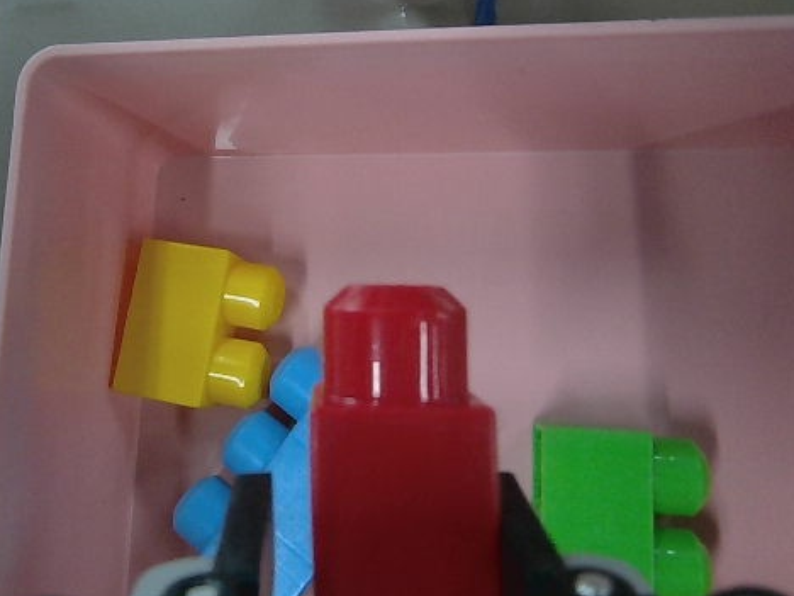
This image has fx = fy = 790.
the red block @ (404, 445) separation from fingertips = 0.025 m.
